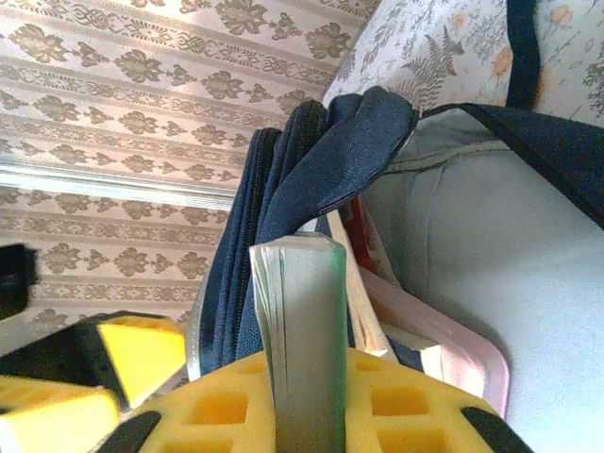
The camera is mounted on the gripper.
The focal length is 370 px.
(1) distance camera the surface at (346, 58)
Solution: 0.555 metres
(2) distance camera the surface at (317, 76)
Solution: 0.635 metres
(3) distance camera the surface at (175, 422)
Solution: 0.060 metres
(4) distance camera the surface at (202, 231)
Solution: 0.915 metres
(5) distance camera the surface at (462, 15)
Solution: 0.335 metres
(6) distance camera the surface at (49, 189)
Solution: 0.816 metres
